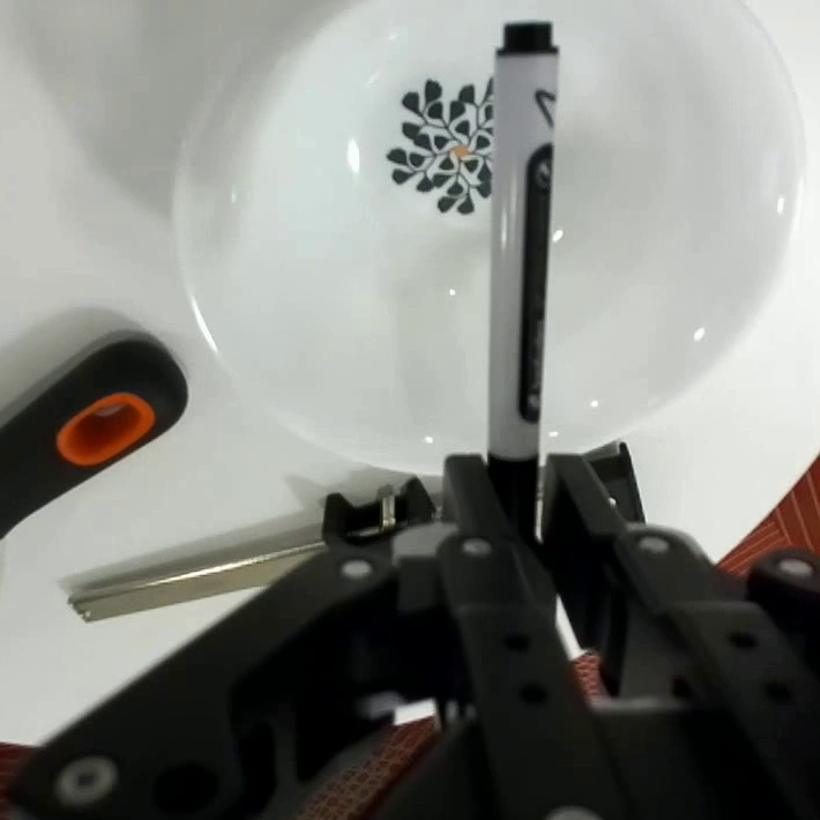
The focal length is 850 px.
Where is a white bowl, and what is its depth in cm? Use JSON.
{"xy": [334, 261], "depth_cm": 26.3}
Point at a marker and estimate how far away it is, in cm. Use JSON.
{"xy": [529, 53], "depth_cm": 12.4}
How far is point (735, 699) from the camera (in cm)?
8.8
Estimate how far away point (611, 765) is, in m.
0.08
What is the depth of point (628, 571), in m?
0.12
